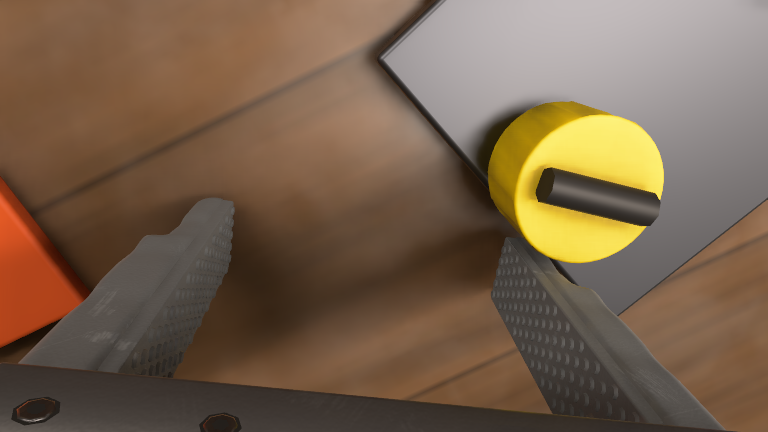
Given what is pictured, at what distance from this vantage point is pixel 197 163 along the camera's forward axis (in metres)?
0.18

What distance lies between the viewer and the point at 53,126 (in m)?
0.17

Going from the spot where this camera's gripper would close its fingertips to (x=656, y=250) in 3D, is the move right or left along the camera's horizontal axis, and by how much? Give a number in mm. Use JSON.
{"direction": "right", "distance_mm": 102}

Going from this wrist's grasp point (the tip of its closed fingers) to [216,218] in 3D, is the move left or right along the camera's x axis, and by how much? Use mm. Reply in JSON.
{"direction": "left", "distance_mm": 44}

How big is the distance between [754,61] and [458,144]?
0.323 feet

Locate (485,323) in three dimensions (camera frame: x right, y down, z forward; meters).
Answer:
(0.039, 0.042, 0.209)

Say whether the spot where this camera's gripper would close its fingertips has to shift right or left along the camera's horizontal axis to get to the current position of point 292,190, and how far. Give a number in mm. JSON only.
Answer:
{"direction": "left", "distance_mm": 25}

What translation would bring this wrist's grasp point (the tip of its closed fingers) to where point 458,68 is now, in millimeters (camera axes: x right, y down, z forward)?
(28, -57, -22)

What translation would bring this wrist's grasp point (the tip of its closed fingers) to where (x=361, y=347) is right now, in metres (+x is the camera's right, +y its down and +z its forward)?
(-0.003, 0.038, 0.022)

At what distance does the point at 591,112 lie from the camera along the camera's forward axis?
0.15 meters

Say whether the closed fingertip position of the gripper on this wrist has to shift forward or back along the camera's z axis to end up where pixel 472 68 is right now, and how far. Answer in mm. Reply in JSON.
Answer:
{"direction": "back", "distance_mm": 21}

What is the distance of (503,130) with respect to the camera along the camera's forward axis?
0.17 metres

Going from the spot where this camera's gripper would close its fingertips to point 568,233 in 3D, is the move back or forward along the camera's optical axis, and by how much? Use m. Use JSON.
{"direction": "back", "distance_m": 0.029}

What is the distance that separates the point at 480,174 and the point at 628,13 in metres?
0.07

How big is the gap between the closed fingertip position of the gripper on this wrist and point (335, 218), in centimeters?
1.6

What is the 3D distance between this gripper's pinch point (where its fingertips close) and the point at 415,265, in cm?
2.2

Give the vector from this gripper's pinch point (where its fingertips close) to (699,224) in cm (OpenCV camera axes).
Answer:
(11.7, -0.9, 0.6)

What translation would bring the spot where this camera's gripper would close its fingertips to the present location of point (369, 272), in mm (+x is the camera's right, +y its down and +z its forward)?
(0, 8, 11)

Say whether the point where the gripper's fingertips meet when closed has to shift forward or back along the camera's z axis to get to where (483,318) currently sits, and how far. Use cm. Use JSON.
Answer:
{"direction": "forward", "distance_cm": 2.3}

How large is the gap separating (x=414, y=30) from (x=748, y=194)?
0.430 feet
